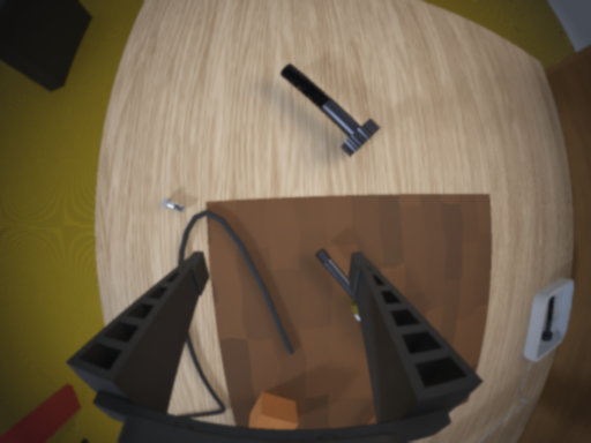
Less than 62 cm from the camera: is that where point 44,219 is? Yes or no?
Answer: No
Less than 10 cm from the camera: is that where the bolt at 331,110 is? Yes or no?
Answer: No
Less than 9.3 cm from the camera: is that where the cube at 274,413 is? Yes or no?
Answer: No
